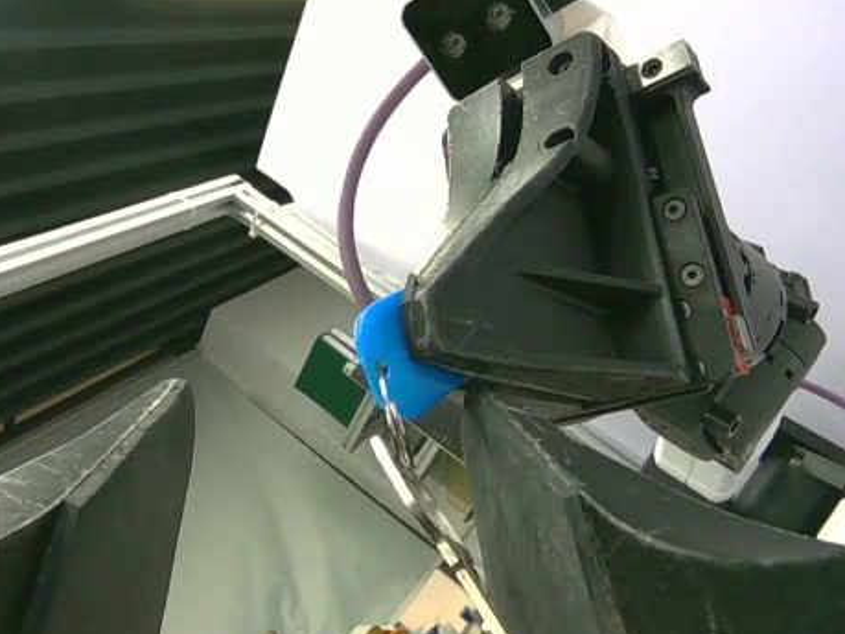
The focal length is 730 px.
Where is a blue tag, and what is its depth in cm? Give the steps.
Pixel: (416, 387)
Opposite edges: (363, 310), (434, 407)
Apparent size = √((434 - 363)² + (407 - 310)²) = 120 px
True size ≈ 2.3 cm
Distance = focal length × true size / apparent size = 730 × 2.3 / 120 = 14.0 cm
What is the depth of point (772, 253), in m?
0.599
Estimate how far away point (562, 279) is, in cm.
16.4
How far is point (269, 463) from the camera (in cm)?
327.2
